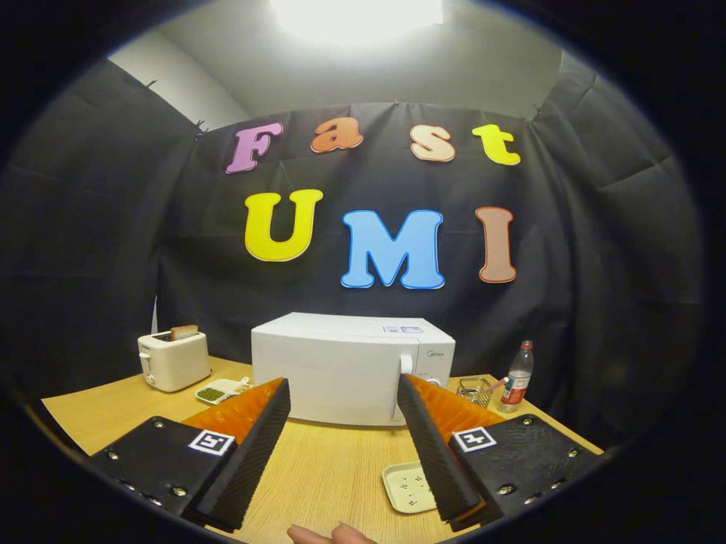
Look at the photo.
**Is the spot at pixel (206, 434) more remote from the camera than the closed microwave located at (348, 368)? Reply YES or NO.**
NO

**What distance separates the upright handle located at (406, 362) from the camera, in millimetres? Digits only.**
406

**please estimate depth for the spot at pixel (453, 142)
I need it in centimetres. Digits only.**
85

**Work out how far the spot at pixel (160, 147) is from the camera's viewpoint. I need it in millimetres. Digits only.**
714

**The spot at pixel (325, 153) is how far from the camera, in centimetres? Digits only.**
90

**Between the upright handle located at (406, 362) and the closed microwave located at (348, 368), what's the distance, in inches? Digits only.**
4

